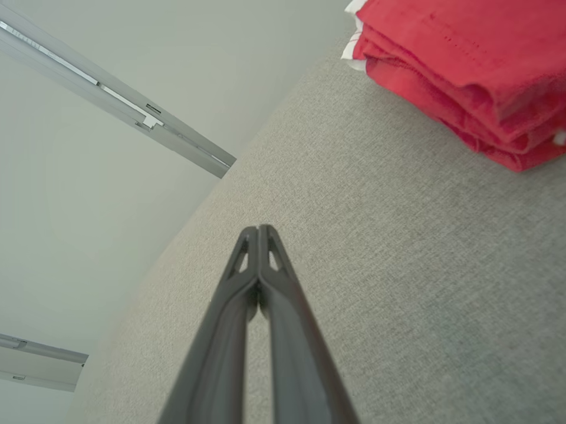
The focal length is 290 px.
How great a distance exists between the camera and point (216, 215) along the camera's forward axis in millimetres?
368

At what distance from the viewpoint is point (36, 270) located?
0.801 meters

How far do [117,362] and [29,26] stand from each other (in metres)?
0.653

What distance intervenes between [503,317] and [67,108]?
788 millimetres

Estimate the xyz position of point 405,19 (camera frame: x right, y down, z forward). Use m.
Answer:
(0.064, -0.102, 0.158)

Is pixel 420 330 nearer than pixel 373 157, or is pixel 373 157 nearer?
pixel 420 330

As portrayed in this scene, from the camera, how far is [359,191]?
209mm

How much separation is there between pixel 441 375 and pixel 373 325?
3.7 centimetres

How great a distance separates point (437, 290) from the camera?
0.488 feet

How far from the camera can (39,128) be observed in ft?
1.961

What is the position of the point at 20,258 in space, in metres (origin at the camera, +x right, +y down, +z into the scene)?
(-0.775, 0.140, 0.764)

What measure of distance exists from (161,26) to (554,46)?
0.657 m

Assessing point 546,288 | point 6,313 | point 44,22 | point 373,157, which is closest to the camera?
point 546,288

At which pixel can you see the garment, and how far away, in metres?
(490, 76), 0.112 metres

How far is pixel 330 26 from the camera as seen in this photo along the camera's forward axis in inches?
25.45

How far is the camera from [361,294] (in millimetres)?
174

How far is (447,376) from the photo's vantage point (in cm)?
13.2

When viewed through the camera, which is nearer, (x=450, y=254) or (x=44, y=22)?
(x=450, y=254)
